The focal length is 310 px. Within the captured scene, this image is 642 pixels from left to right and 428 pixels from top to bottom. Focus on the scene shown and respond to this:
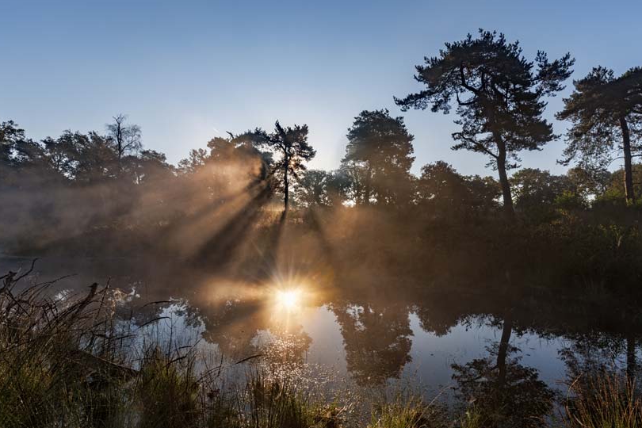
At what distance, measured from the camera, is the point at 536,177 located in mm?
35155

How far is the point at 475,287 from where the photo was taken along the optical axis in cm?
1203

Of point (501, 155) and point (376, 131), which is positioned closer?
point (501, 155)

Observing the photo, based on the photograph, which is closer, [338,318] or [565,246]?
[338,318]

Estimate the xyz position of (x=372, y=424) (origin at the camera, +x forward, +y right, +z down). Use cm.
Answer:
(329, 56, 229)

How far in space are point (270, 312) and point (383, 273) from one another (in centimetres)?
718

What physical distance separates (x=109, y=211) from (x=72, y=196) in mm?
6996

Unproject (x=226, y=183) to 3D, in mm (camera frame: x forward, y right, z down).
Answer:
(32624, -9613, -3079)

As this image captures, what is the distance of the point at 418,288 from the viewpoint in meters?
13.0

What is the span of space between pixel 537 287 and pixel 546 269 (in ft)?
2.85

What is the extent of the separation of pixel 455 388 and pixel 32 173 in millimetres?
55133

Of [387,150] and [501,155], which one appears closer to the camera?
[501,155]

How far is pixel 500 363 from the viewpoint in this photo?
18.7 feet

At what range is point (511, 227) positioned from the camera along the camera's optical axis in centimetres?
1334

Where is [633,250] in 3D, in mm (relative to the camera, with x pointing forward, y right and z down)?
(9776, 10444, 1210)

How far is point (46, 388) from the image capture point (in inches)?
96.7

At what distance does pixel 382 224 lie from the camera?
58.6ft

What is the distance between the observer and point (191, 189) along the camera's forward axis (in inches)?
1396

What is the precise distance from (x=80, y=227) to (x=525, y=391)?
37.2 m

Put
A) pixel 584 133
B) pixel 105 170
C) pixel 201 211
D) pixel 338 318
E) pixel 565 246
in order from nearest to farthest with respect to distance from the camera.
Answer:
1. pixel 338 318
2. pixel 565 246
3. pixel 584 133
4. pixel 201 211
5. pixel 105 170

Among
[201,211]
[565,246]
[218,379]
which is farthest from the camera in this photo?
[201,211]

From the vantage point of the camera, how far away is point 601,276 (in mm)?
9751

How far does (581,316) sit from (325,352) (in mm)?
7302
